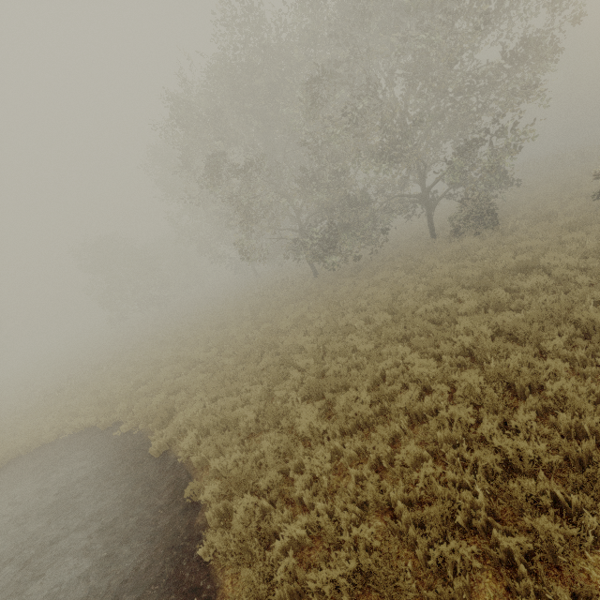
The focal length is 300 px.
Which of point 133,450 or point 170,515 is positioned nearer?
point 170,515

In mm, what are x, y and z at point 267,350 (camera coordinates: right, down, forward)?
(-1331, 2064, 12344)

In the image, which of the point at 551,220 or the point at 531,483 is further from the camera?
the point at 551,220

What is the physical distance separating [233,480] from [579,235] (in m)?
13.6

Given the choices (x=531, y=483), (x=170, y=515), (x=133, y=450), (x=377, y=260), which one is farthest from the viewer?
(x=377, y=260)

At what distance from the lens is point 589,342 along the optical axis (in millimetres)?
6348

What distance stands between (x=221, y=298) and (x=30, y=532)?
25.2 meters

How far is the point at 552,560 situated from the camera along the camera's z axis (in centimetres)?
331

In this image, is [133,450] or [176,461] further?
[133,450]

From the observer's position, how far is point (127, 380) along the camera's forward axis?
626 inches

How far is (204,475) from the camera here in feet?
22.8

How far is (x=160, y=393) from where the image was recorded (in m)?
12.3

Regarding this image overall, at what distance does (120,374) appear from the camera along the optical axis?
1750 cm

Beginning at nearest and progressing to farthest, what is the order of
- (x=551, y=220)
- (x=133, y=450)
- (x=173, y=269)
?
(x=133, y=450) → (x=551, y=220) → (x=173, y=269)

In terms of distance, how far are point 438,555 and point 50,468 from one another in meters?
12.7

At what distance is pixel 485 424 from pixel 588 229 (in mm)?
11461

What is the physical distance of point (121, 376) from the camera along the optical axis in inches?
690

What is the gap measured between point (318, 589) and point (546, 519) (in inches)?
109

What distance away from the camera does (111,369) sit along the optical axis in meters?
20.0

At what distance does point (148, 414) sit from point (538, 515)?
35.7 feet

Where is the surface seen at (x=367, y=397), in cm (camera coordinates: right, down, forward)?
(149, 213, 658)

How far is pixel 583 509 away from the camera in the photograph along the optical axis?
11.2 feet
